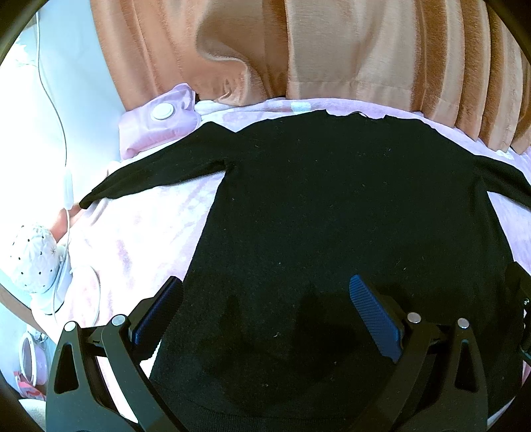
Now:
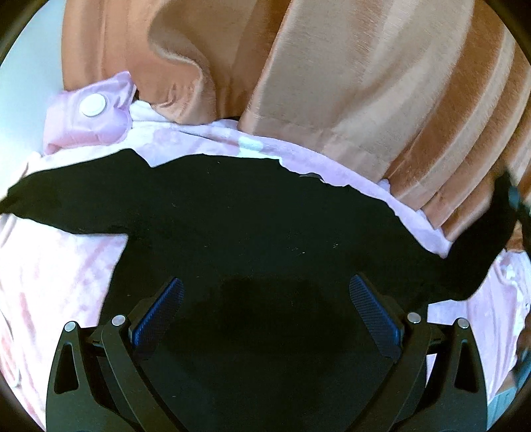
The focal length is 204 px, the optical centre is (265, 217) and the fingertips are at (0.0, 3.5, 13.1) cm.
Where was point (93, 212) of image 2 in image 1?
[188, 166]
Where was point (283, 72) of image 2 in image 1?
[303, 45]
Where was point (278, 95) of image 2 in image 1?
[307, 63]
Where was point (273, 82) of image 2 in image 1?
[299, 55]
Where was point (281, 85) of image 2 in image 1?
[306, 55]
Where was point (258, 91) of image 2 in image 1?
[291, 64]
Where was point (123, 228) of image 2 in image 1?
[222, 164]
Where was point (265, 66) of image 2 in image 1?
[289, 46]
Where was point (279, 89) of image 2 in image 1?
[306, 59]
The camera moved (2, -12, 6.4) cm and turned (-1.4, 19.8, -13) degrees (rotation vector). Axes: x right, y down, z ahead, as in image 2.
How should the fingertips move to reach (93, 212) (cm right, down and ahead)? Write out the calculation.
In image 1: (188, 166)
Lens distortion: too large to triangulate
Estimated depth ≈ 18.1 cm
Right of the camera ≈ -20.8 cm
Down from the camera ≈ -0.6 cm
Offset = (right, down, depth) - fingertips = (-20.8, -0.6, 18.1) - (0.0, 3.5, 13.1) = (-20.8, -4.1, 5.0) cm
Between the fingers? no
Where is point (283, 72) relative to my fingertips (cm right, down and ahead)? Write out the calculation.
In image 1: (303, 45)
Lens distortion: too large to triangulate
Estimated depth ≈ 23.9 cm
Right of the camera ≈ 2.7 cm
Down from the camera ≈ -20.9 cm
Offset = (right, down, depth) - fingertips = (2.7, -20.9, 23.9) - (0.0, 3.5, 13.1) = (2.7, -24.4, 10.8) cm
Between the fingers? no
